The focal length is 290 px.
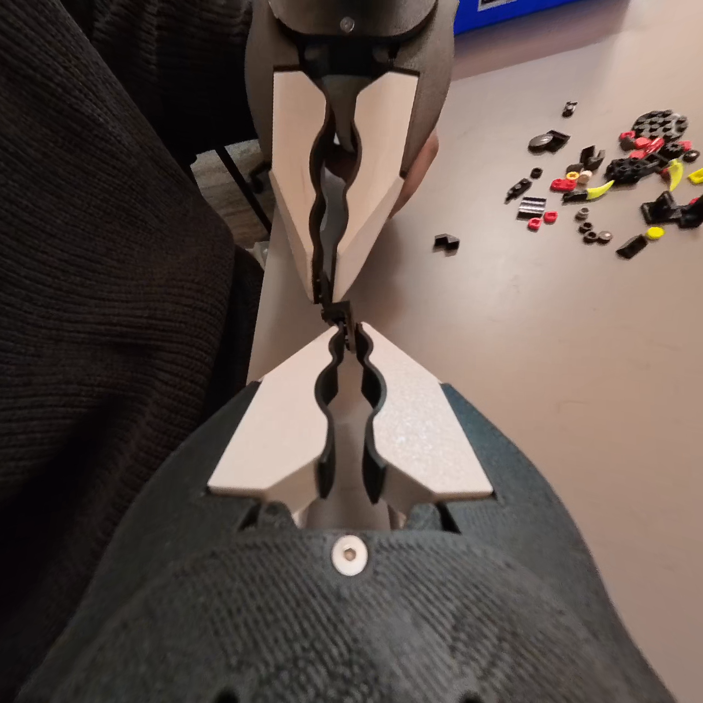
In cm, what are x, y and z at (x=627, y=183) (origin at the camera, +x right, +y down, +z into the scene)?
(19.7, -11.9, 21.0)

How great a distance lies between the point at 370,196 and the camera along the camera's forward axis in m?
0.13

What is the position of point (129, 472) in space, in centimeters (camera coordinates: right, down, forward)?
(-12.1, 6.6, 16.1)

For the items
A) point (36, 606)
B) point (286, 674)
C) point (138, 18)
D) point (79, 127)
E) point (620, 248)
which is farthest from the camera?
point (138, 18)

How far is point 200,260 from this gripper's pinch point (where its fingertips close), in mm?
131

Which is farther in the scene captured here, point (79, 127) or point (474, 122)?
point (474, 122)

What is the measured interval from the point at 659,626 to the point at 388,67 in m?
0.27

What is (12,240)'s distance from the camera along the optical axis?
0.15 metres

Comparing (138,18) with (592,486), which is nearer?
(592,486)

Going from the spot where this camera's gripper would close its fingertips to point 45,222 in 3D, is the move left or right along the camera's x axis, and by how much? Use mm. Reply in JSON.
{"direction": "left", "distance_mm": 165}

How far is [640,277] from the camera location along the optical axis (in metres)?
0.18

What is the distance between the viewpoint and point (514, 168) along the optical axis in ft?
0.78

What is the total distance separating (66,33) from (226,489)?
0.919 ft

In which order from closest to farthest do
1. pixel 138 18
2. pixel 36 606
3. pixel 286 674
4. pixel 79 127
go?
pixel 286 674 → pixel 36 606 → pixel 79 127 → pixel 138 18

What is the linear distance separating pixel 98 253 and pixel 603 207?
334 millimetres

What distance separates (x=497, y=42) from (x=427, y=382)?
16.25 inches

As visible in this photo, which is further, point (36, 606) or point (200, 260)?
point (200, 260)

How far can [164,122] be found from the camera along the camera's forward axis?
0.28 meters

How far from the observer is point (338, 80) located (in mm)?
143

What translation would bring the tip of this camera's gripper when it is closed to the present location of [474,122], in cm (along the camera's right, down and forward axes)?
(11.2, -19.3, 11.5)

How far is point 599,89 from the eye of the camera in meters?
0.25

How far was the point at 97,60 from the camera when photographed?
0.633 ft

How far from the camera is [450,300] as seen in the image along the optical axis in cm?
20.5

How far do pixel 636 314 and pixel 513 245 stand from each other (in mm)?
84

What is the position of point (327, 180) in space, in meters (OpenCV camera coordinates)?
(-0.022, -0.162, 0.279)

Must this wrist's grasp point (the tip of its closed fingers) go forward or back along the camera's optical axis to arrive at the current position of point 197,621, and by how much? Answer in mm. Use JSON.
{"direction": "back", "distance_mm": 110}

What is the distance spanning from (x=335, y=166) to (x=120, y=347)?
6.64 inches
